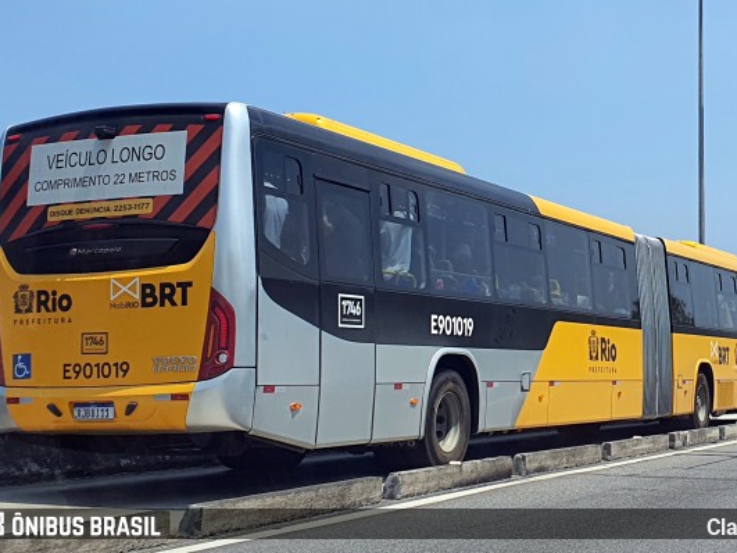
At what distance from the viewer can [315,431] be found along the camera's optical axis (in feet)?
33.0

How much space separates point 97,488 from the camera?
11.0m

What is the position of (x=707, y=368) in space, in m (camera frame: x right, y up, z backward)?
(6.21, -1.69, -21.29)

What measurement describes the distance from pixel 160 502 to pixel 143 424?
1.17 metres

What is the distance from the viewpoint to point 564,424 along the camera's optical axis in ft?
49.9

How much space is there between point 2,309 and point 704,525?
19.9ft

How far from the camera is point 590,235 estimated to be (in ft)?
54.7

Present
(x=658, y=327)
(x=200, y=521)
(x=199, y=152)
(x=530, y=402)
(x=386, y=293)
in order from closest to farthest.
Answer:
(x=200, y=521)
(x=199, y=152)
(x=386, y=293)
(x=530, y=402)
(x=658, y=327)

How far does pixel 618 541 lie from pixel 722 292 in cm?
1539

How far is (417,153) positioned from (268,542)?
6031mm

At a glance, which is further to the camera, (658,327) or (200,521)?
(658,327)

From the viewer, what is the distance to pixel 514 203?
564 inches

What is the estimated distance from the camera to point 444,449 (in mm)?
12345

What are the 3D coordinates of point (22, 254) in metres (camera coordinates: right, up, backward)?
(-2.95, 0.18, -10.05)

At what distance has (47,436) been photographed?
32.9 ft

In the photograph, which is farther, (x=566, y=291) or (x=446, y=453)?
(x=566, y=291)

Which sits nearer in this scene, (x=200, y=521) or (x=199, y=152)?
(x=200, y=521)

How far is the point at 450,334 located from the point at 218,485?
289cm

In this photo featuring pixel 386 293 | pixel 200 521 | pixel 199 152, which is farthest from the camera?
pixel 386 293

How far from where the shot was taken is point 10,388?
32.4 ft

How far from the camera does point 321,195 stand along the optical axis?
34.3ft

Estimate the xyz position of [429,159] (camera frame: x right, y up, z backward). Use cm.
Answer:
(68, 131, -1304)

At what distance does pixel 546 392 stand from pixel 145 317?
663 centimetres
